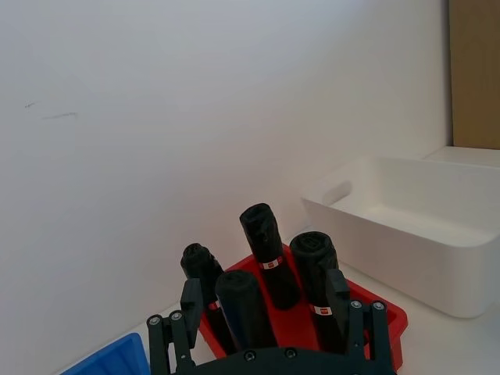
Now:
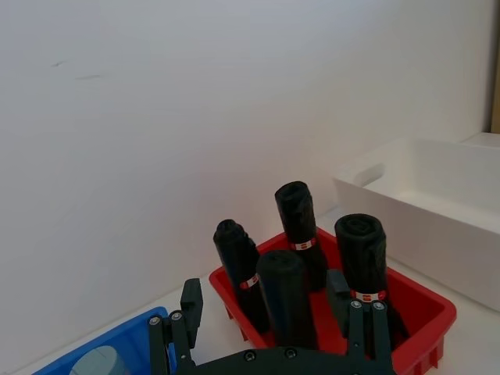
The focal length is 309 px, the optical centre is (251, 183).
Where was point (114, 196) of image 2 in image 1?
[87, 226]
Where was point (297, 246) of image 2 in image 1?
[264, 265]
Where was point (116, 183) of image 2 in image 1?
[89, 214]
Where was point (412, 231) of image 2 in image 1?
[371, 245]
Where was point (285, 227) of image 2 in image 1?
[252, 248]
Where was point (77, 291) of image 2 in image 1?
[52, 323]
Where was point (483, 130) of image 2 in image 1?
[447, 143]
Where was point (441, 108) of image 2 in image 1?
[403, 126]
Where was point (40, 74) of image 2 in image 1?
[11, 115]
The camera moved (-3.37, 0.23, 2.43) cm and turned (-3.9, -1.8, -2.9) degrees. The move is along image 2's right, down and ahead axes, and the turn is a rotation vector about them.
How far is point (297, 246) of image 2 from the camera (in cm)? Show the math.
In image 1: (264, 265)
Lens distortion: small
With the camera's turn undone = (264, 265) rotated by (3.9, 1.8, 2.9) degrees = (270, 244)
Shift in x = 270 - 297 = -27 px
Pixels from centre = 270 - 251 = 19 px
Depth = (focal length * move right - pixels from centre * move ahead) / shift = (309 * (-3.37) - 19 * 2.43) / (-27) = (-1041.33 - 46.17) / (-27) = -1087.5 / (-27) = 40.3 cm
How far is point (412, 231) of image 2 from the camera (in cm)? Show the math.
In image 1: (371, 245)
Lens distortion: small
With the camera's turn undone = (371, 245) rotated by (3.9, 1.8, 2.9) degrees = (378, 230)
Shift in x = 378 - 412 = -34 px
Pixels from centre = 378 - 251 = 127 px
Depth = (focal length * move right - pixels from centre * move ahead) / shift = (309 * (-3.37) - 127 * 2.43) / (-34) = (-1041.33 - 308.61) / (-34) = -1349.94 / (-34) = 39.7 cm
